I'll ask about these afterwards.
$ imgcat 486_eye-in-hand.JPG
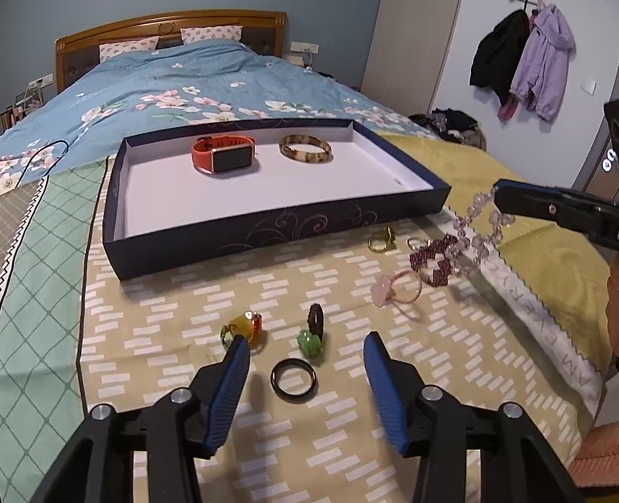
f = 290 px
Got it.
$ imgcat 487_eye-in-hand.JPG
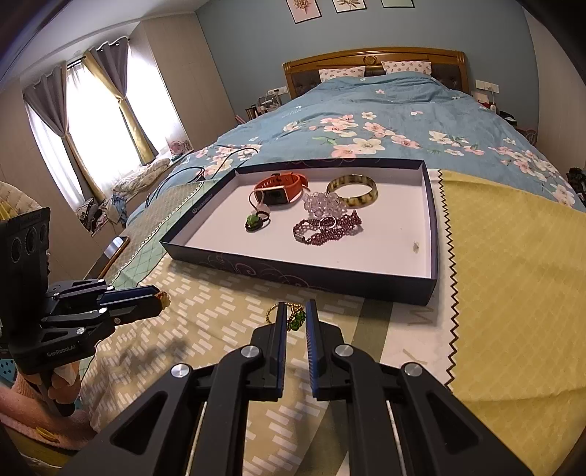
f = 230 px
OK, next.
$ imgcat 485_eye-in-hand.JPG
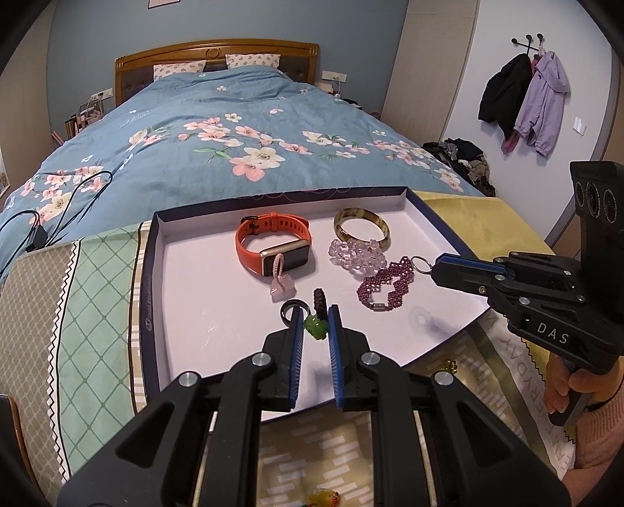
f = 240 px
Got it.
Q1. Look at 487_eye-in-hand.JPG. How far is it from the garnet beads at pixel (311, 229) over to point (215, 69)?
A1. about 3.127 m

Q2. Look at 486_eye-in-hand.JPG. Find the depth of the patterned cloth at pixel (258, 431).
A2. about 0.108 m

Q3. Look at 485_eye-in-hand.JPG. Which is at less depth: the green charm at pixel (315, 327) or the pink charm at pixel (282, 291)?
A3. the green charm

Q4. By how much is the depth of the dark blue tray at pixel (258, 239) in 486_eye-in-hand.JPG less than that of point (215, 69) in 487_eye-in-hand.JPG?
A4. 1.849 m

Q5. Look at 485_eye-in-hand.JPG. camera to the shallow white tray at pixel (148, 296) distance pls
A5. about 0.136 m

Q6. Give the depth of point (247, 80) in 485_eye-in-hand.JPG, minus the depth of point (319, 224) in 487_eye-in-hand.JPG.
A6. 1.087 m

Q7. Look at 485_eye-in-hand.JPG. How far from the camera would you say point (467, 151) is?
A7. about 1.328 m

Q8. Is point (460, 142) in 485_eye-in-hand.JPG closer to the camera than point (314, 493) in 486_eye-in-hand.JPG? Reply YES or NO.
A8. NO

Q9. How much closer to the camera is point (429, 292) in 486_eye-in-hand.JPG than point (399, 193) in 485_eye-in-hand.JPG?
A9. 0.106 m

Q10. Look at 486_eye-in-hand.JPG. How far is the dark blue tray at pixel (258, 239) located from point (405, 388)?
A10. about 0.138 m

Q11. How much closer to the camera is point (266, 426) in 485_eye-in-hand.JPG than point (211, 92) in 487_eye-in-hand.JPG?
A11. 2.014 m

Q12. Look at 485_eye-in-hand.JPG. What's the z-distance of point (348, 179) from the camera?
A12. about 0.495 m

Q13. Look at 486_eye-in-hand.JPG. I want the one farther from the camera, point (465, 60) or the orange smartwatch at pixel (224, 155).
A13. point (465, 60)

